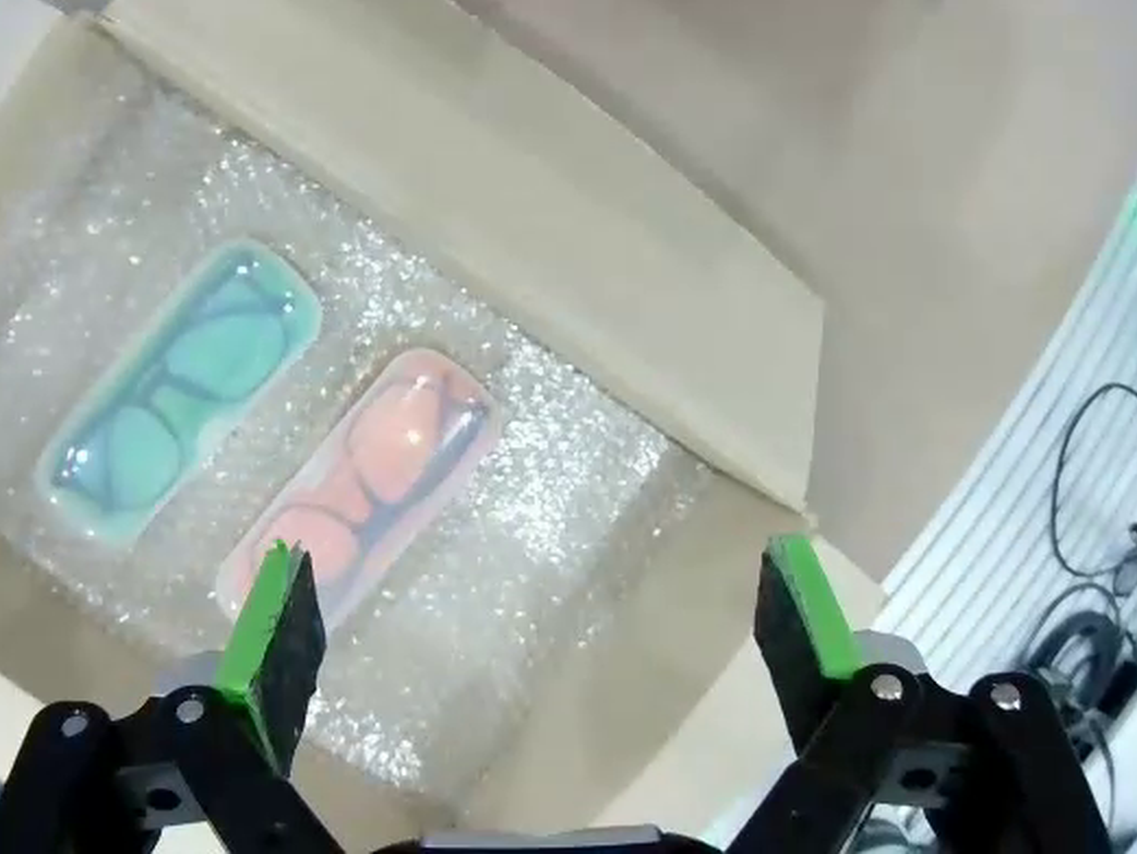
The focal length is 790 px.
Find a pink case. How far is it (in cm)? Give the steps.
Position in the image: (409, 444)
Endpoints: (311, 461), (407, 543)
Apparent span = √((407 - 311)² + (543 - 461)²) = 126 px
Real span ≈ 6.3 cm
Distance = focal length × real span / apparent span = 790 × 6.3 / 126 = 39.5 cm
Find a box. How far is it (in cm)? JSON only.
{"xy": [282, 22], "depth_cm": 28.7}
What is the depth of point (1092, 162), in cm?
43.1
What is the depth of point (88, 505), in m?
0.358
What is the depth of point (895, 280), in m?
0.413
